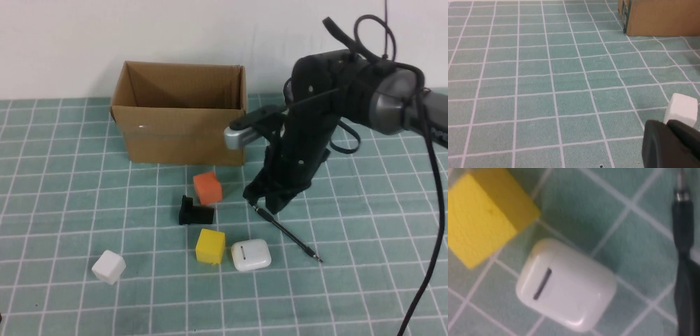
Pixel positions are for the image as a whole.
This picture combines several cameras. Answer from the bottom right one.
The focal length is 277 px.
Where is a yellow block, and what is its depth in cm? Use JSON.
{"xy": [487, 213], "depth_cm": 15.5}
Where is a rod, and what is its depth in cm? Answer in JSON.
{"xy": [682, 220], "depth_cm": 17.1}
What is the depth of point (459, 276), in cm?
20.9
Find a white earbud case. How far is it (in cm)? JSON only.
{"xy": [565, 283], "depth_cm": 17.1}
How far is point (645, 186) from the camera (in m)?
0.180
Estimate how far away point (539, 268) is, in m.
0.172
